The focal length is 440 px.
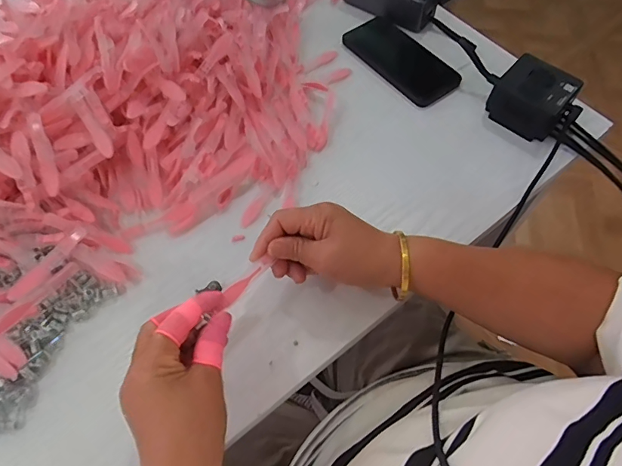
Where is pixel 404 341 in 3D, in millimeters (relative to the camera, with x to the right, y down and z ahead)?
(115, 132, 534)

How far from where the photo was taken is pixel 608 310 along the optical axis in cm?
33.9

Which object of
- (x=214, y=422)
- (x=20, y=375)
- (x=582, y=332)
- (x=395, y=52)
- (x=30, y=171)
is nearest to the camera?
(x=214, y=422)

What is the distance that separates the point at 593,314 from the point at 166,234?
39.2cm

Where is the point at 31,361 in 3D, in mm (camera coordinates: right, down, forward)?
(-232, 107, 385)

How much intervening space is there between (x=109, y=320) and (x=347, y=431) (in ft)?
0.780

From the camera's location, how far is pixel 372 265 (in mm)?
354

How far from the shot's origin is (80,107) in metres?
0.438

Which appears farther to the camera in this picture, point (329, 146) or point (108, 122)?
point (329, 146)

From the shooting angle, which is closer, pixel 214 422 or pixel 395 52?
pixel 214 422

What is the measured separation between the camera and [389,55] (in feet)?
1.837

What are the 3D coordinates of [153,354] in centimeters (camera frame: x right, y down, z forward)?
(-10.1, 7.8, 29.4)

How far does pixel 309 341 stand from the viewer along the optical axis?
15.50 inches

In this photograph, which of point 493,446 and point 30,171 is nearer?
point 493,446

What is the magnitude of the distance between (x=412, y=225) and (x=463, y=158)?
118 mm

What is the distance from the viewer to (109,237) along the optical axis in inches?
17.29

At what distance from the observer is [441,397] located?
1.182 ft

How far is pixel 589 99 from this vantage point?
62.95 inches

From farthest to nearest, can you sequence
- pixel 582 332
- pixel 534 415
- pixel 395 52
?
pixel 395 52
pixel 582 332
pixel 534 415

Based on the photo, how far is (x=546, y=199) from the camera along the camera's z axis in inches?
54.79

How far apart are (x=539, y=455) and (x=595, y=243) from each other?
1403 mm

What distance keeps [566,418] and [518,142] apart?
13.54 inches

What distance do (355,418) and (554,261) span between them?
22.6cm
